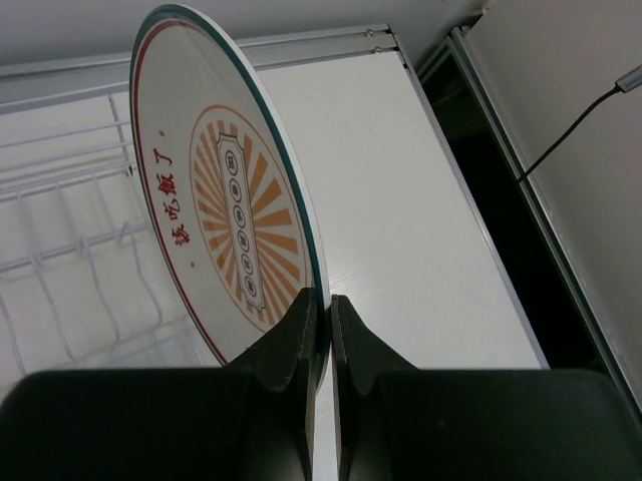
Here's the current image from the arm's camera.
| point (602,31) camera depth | 0.513 metres |
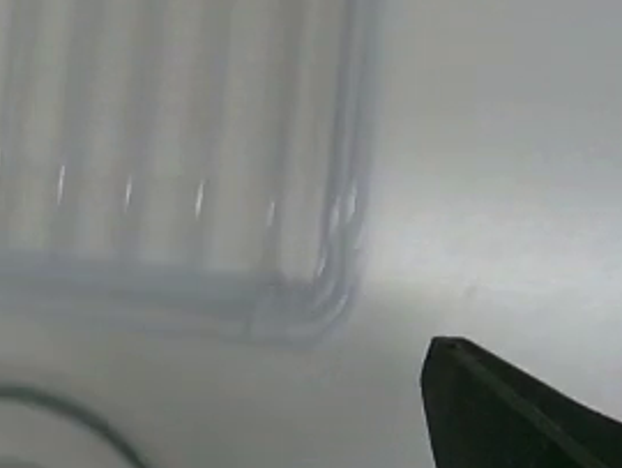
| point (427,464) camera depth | 0.375 metres |
